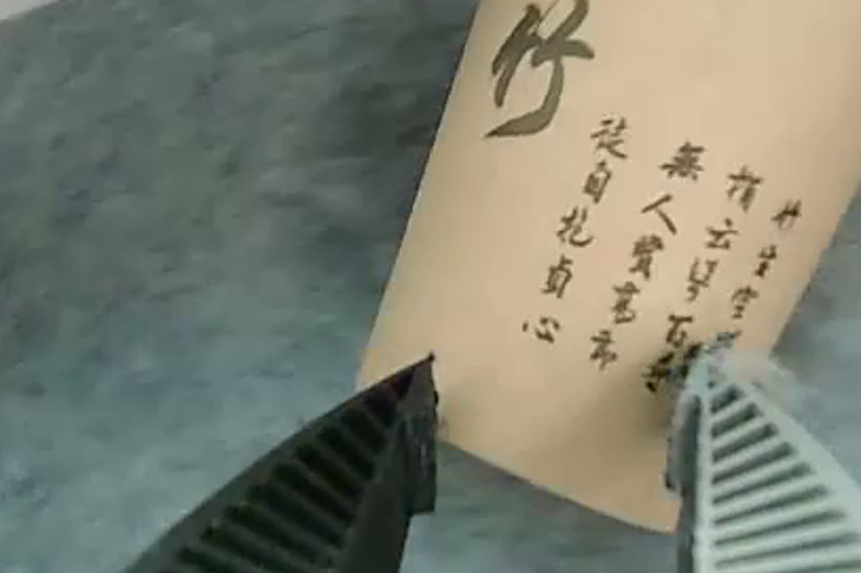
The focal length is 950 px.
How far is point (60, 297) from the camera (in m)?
0.204
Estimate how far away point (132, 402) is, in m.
0.191
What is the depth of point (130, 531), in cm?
18.1
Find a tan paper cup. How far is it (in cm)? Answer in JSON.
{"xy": [713, 9], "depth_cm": 12.4}
